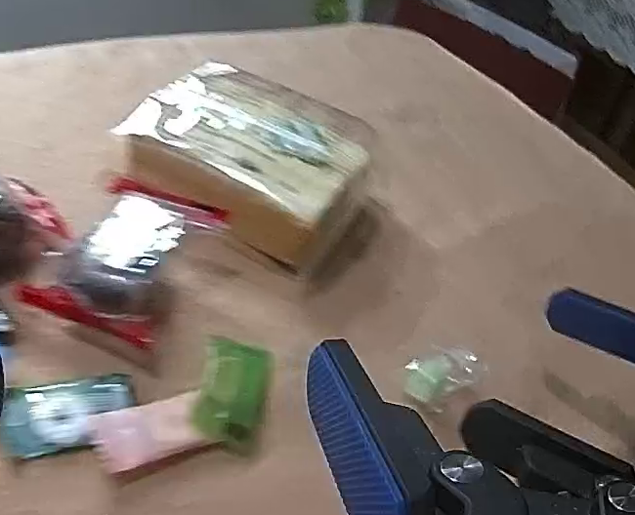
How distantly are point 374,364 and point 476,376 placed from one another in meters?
0.05

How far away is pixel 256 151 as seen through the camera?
26.3 cm

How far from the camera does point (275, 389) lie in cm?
21.6

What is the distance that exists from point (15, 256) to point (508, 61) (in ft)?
2.74

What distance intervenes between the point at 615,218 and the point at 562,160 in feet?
0.22

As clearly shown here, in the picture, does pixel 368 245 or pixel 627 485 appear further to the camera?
pixel 368 245

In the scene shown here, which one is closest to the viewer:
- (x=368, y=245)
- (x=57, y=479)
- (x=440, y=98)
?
(x=57, y=479)

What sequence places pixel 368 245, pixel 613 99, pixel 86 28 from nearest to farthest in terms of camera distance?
pixel 368 245 < pixel 86 28 < pixel 613 99

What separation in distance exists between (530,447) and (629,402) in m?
0.15

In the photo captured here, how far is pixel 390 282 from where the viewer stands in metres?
0.28

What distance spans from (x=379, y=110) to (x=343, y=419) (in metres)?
0.34

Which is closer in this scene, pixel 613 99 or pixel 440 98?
pixel 440 98

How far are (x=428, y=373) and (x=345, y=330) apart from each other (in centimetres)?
3.9

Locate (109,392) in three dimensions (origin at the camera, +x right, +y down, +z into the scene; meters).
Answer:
(-0.068, 0.047, 0.191)

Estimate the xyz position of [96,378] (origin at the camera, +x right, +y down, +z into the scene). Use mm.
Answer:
(-74, 43, 194)

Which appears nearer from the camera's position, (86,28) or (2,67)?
(2,67)

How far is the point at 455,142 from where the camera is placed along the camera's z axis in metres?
0.41

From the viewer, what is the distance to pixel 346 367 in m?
0.11

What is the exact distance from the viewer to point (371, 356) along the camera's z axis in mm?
242

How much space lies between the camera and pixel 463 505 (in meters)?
0.08

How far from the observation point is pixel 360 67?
0.46 m

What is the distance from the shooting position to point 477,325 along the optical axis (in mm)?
273

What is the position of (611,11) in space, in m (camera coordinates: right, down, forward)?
(0.666, -0.490, 1.111)
